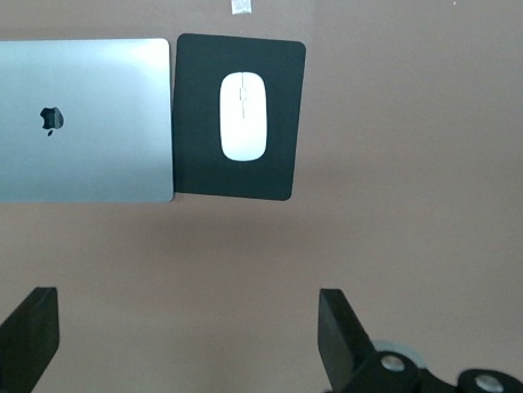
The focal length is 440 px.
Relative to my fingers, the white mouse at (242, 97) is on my right.
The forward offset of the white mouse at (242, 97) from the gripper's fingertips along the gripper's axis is sixteen inches.
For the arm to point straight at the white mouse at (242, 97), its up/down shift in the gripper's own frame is three inches up.
